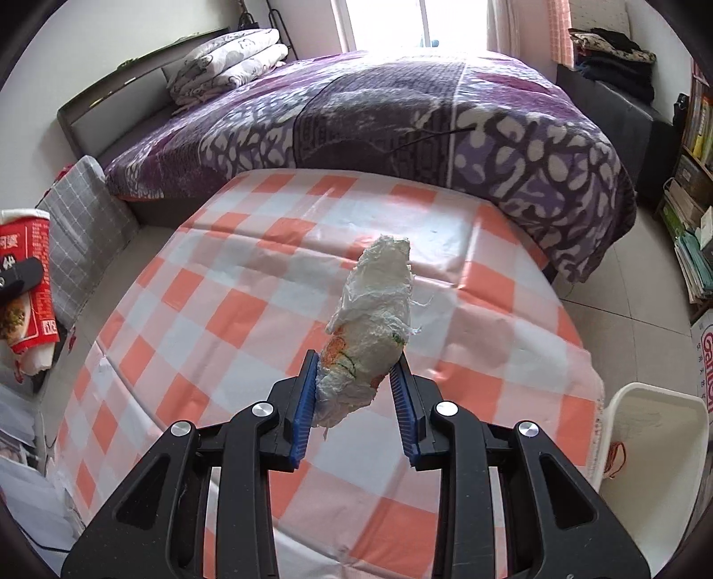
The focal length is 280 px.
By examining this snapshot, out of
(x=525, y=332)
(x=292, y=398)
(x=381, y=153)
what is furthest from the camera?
(x=381, y=153)

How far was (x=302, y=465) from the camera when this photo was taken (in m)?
0.172

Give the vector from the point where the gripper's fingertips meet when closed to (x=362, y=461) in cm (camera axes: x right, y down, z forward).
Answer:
(0.3, 8.5, 4.0)

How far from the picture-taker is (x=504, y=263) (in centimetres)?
25.3

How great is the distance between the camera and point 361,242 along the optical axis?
279mm

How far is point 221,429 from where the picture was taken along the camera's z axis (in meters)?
0.069

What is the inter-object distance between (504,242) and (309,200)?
0.825 ft

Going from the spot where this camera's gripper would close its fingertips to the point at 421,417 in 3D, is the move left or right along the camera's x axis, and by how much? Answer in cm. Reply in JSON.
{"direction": "right", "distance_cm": 1.8}

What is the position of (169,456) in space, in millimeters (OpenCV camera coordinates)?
(-49, 44, 50)

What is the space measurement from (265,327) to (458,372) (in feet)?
0.576

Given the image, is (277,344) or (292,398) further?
(277,344)

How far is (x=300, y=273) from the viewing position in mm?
274

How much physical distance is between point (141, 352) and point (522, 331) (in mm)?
412

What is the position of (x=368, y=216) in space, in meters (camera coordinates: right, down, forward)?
(0.014, -0.086, 0.310)

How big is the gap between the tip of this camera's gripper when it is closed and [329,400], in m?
0.036

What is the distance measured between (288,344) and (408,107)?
357 mm

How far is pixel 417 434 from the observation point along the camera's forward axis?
0.069 metres

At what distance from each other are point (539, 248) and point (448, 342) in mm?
285

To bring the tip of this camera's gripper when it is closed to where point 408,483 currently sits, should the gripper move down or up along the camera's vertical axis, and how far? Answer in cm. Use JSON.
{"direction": "down", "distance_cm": 9.7}

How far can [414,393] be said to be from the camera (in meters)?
0.083

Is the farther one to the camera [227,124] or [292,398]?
[227,124]

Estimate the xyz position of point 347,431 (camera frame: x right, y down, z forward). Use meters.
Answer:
(-0.006, 0.104, 0.184)

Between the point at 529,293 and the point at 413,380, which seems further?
the point at 529,293

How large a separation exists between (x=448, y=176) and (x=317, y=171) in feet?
0.666

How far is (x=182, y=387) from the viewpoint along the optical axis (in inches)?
8.82

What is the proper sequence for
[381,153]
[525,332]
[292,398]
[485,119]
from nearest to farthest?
[292,398]
[525,332]
[485,119]
[381,153]

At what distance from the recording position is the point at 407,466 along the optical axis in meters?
0.162
